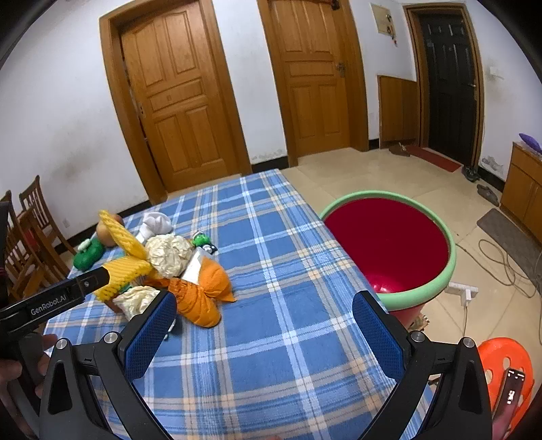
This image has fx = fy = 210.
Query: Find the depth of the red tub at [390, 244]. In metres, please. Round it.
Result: 0.39m
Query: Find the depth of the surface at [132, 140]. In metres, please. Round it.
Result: 1.35m
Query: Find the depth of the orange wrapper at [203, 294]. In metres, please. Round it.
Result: 0.20m
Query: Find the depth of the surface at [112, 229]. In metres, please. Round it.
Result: 0.20m
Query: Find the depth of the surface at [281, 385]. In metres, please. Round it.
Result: 0.14m
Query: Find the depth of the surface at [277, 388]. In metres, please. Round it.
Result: 0.14m
